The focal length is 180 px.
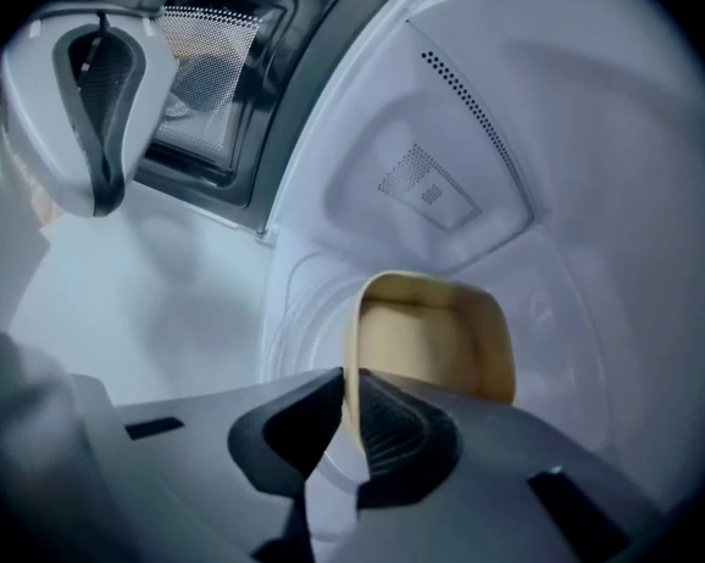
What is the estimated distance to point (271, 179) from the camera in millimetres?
132

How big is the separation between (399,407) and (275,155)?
6.82 inches

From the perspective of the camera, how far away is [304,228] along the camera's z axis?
0.166 m

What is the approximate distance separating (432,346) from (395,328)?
1.45 inches

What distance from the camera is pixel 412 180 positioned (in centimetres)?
15.8

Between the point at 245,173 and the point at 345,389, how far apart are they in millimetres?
177

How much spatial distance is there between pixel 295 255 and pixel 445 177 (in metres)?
0.161

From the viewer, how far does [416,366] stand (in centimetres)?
13.7

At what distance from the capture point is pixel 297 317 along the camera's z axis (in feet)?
0.425

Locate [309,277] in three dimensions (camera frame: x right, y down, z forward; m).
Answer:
(-0.036, -0.004, 0.152)

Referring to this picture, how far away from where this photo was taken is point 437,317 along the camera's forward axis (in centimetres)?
15.0

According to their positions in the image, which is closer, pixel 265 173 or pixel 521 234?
pixel 265 173

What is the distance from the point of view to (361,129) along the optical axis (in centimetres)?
9.6

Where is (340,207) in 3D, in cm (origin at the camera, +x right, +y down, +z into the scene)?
(-1.1, -6.9, 16.4)

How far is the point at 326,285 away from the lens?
0.515 ft

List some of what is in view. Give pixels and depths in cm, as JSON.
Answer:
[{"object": "container", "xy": [434, 340], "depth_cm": 14.5}, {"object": "turntable", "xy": [315, 280], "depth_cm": 15.3}]

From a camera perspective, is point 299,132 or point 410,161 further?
point 410,161

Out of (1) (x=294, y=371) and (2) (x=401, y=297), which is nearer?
(1) (x=294, y=371)
